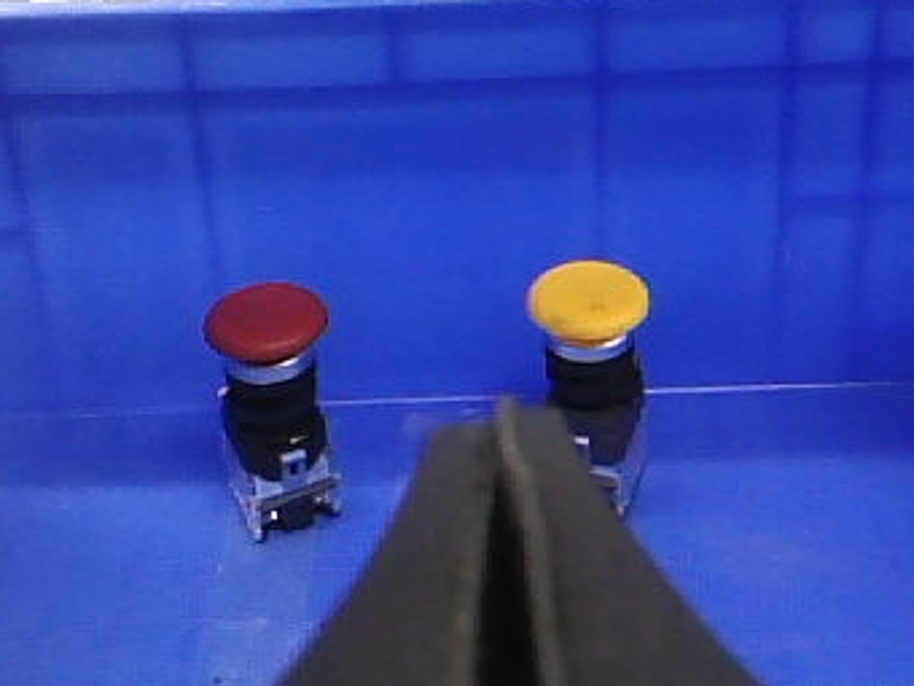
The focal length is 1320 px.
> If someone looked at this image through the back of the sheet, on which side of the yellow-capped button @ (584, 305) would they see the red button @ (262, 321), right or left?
right
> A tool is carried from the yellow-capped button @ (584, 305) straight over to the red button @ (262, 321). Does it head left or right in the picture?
left
